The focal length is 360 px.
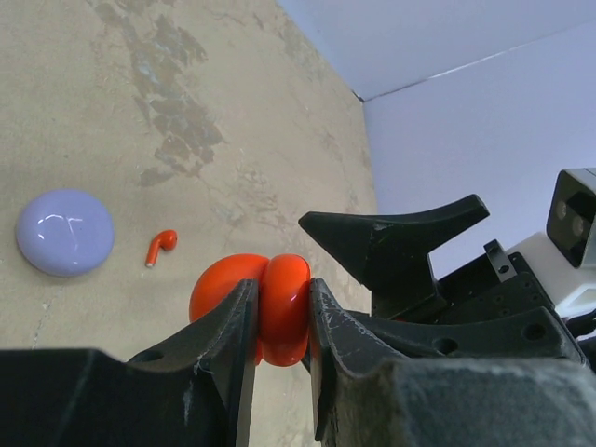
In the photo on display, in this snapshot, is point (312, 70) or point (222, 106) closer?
point (222, 106)

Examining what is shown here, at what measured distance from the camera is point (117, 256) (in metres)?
0.239

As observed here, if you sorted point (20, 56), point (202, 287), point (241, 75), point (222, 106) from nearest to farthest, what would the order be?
point (202, 287) < point (20, 56) < point (222, 106) < point (241, 75)

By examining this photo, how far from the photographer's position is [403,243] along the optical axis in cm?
24.7

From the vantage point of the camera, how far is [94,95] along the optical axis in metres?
0.245

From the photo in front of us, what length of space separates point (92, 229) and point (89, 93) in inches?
3.96

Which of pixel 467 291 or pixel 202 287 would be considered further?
pixel 467 291

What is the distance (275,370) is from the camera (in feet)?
1.201

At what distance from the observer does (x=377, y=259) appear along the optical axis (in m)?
0.255

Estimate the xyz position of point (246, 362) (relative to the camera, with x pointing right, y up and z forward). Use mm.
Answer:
(-16, -39, 103)

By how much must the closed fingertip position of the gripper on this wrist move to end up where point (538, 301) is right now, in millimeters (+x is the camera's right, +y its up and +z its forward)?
(115, -9, 14)

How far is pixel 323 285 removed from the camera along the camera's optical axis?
0.132 m

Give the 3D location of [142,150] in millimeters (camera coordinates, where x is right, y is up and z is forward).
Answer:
(-121, 58, 272)

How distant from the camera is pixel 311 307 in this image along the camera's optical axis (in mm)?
122

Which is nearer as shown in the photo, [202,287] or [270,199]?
[202,287]

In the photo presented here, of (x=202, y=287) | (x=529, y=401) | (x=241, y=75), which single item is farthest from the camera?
(x=241, y=75)

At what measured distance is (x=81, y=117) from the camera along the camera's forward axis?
0.769 ft

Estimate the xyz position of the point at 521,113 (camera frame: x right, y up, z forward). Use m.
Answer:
(0.427, 0.221, 0.698)

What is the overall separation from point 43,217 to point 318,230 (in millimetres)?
160

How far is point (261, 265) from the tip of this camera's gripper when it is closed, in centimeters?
2.4

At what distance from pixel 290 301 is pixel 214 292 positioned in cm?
4.3

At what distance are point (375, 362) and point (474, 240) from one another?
704 mm

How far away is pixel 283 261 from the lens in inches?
5.93

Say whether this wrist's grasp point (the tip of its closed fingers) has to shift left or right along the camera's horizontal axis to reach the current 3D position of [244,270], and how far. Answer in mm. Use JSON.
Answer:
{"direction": "left", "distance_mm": 18}

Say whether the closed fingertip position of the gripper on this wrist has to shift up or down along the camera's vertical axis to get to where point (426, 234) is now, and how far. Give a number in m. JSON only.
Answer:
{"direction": "up", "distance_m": 0.020}

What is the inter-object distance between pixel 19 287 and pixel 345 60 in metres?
0.678

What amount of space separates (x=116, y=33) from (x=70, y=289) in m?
0.192
